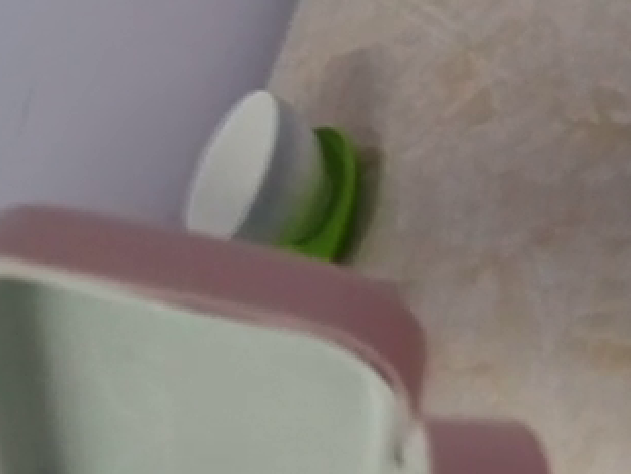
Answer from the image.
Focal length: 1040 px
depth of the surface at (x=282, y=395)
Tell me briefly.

Looks like 14.3 cm.

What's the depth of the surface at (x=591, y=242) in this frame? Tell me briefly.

47.2 cm, roughly.

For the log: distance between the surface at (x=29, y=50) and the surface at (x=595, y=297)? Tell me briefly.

Roughly 56.9 cm.

